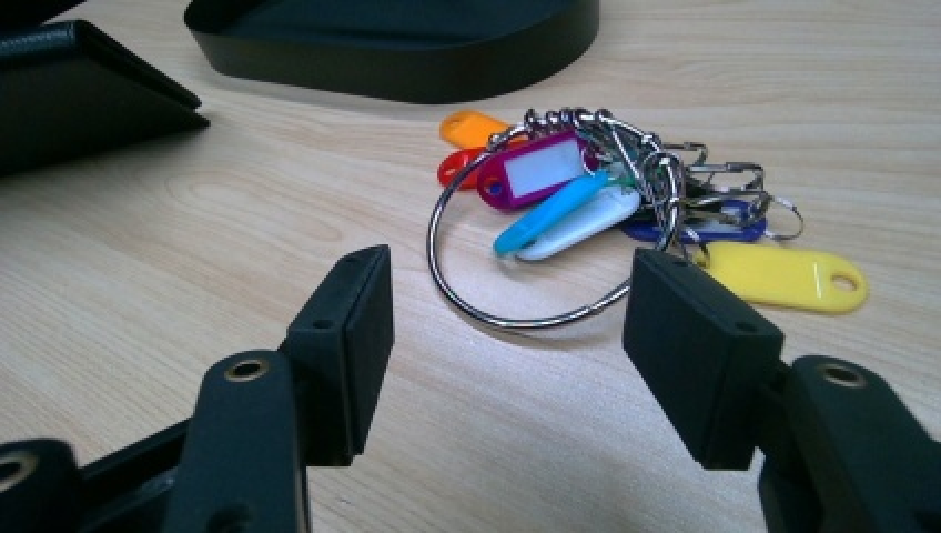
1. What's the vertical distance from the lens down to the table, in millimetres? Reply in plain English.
The camera is 133 mm above the table.
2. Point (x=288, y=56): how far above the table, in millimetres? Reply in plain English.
Measured up from the table, point (x=288, y=56) is at 20 mm.
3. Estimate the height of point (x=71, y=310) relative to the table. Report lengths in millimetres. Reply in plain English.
Point (x=71, y=310) is 0 mm above the table.
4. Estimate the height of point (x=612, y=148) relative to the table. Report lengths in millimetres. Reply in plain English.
Measured up from the table, point (x=612, y=148) is at 21 mm.
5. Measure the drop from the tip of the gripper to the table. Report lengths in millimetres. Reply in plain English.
To bring its tips level with the table, the hand must descend 43 mm.
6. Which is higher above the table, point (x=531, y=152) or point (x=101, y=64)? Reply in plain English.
Of point (x=531, y=152) and point (x=101, y=64), point (x=101, y=64) is higher.
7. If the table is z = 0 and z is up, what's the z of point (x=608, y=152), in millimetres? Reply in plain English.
Point (x=608, y=152) is 19 mm above the table.
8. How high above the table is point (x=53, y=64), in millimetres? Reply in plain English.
Measured up from the table, point (x=53, y=64) is at 66 mm.
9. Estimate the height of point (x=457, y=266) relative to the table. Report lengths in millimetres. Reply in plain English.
Relative to the table, the height of point (x=457, y=266) is 0 mm.
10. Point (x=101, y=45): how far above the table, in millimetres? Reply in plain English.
Point (x=101, y=45) is 64 mm above the table.
